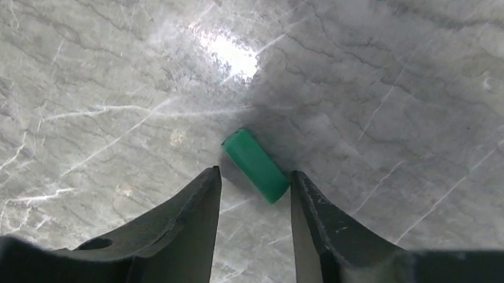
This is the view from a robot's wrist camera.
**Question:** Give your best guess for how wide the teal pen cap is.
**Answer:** 0.012 metres.

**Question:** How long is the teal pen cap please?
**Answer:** 0.032 metres.

